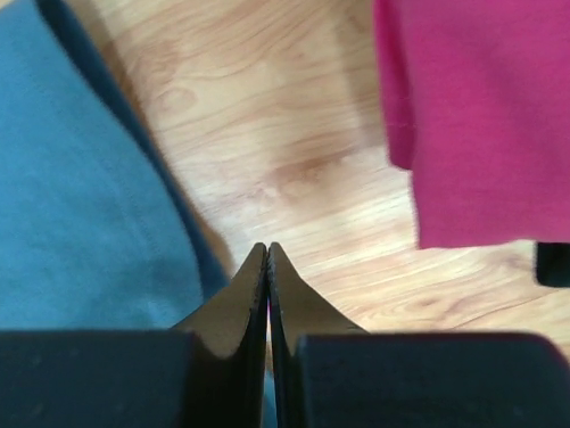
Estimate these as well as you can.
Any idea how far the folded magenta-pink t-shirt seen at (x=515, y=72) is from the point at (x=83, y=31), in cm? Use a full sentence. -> The straight-line distance between the folded magenta-pink t-shirt seen at (x=515, y=72) and the point at (x=83, y=31) is 13.6 centimetres.
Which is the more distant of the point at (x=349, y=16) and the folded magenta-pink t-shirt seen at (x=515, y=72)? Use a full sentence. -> As for the point at (x=349, y=16) and the folded magenta-pink t-shirt seen at (x=515, y=72), the farther away is the point at (x=349, y=16).
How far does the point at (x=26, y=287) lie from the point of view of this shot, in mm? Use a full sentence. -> The camera is separated from the point at (x=26, y=287) by 188 millimetres.
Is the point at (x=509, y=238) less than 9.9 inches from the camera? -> yes
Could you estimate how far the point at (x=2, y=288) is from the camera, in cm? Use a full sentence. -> Measured from the camera, the point at (x=2, y=288) is 19.0 centimetres away.
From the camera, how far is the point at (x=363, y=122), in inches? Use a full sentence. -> The distance between the lens and the point at (x=363, y=122) is 6.2 inches.
